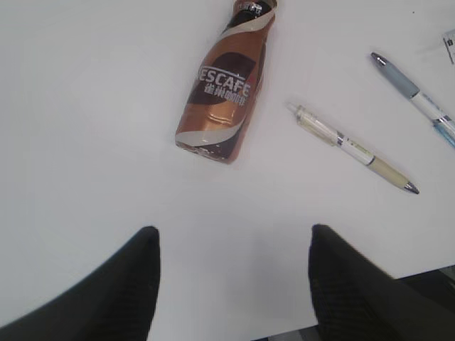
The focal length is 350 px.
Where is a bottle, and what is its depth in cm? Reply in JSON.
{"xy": [222, 101], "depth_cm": 28.3}
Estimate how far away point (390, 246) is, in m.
0.34
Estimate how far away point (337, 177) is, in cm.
34.3
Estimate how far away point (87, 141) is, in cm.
34.4
